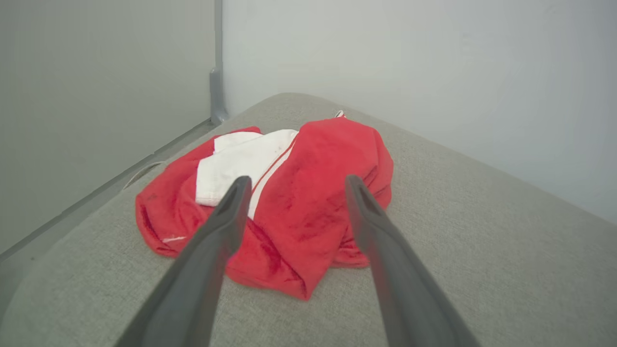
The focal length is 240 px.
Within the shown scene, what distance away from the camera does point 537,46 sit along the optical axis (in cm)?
42.1

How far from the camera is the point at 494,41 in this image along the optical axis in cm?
44.8

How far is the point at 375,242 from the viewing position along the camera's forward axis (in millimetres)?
71

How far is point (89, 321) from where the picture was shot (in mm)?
165

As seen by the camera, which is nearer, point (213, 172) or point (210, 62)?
point (213, 172)

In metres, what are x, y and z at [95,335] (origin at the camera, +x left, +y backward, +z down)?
(0.152, -0.160, 0.123)

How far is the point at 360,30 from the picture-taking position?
547mm

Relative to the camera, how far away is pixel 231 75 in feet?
2.609

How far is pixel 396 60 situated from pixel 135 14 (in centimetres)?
58.1

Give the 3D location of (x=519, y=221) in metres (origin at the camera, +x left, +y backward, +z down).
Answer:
(-0.274, -0.291, 0.073)

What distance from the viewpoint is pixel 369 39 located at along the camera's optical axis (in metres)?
0.549

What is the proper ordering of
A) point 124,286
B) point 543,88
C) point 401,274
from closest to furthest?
1. point 401,274
2. point 124,286
3. point 543,88

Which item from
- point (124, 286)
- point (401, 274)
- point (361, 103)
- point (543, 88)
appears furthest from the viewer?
point (361, 103)

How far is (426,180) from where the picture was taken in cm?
31.6

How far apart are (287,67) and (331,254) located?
610mm

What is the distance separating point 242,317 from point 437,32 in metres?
0.593

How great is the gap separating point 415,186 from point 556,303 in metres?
0.176

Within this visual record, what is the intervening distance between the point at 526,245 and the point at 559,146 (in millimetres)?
388

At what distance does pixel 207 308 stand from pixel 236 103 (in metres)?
0.864

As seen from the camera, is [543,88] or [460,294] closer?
[460,294]

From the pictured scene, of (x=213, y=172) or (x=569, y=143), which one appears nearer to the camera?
(x=213, y=172)

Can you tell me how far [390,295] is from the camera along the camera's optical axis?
0.059 m

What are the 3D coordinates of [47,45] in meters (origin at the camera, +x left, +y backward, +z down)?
(0.447, -0.380, -0.208)
